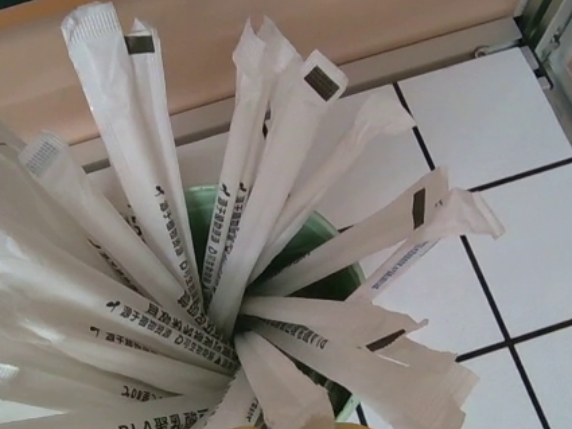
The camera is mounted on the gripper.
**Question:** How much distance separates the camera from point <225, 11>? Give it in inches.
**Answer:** 13.5in.

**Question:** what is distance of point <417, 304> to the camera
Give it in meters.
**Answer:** 0.330m.

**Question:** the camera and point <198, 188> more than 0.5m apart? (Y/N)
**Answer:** N.

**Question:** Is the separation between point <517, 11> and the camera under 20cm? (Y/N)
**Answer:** N.

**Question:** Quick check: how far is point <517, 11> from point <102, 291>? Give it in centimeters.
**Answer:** 40.0cm.

